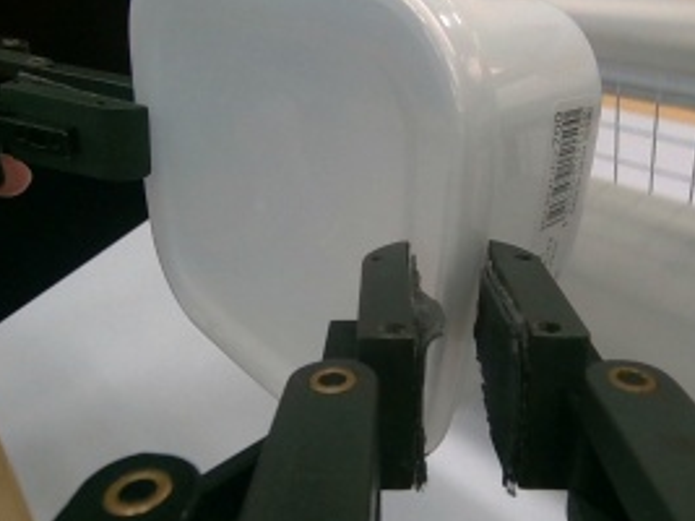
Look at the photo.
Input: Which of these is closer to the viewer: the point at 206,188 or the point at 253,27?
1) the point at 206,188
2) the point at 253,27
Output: 2
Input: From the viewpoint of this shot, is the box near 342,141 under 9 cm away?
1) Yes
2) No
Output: 2
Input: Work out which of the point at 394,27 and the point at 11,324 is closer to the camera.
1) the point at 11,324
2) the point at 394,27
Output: 2
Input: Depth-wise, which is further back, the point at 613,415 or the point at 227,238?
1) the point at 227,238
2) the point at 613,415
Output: 1
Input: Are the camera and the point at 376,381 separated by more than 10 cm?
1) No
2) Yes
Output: 1
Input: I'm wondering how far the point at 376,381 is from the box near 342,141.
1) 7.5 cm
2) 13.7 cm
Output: 1
